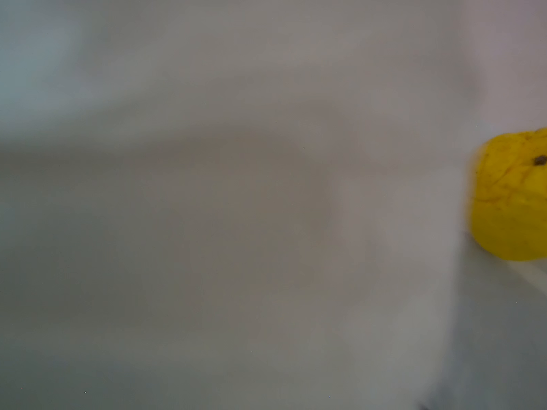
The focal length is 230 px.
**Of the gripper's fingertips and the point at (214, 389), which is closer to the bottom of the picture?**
The point at (214, 389) is closer to the bottom edge than the gripper's fingertips.

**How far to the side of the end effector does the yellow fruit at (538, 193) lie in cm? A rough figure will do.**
Just about 14 cm right.

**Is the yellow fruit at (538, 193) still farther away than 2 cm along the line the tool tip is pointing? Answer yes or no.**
yes

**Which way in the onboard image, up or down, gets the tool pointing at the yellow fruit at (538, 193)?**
Direction: up.

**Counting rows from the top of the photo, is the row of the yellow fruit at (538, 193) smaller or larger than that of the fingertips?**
The row number is smaller for the yellow fruit at (538, 193).

